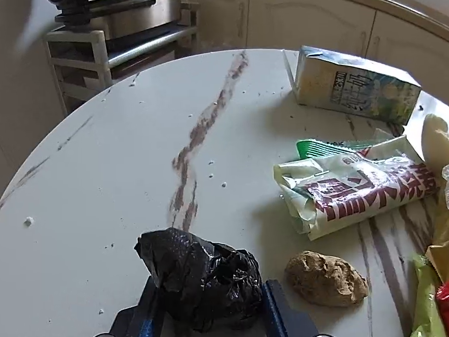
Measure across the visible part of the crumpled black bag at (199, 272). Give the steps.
Actual size ≈ 3.5 cm
Endpoints: (183, 325), (210, 241)
Size in the image = √((210 - 183)² + (325 - 241)²) = 88 px
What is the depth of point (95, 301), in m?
0.135
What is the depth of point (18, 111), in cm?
78.6
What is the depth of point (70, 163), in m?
0.203
